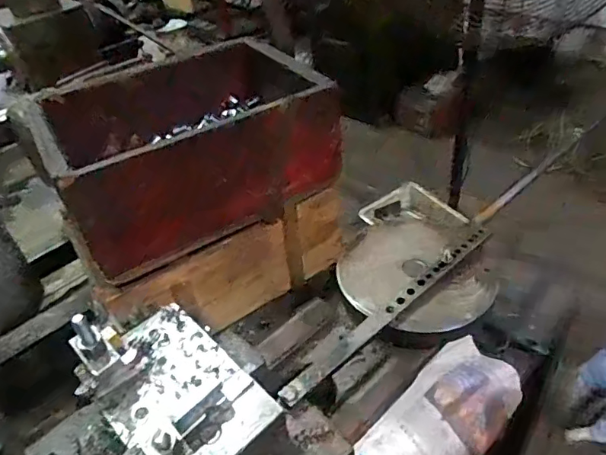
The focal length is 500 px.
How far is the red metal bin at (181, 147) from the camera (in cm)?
69.6
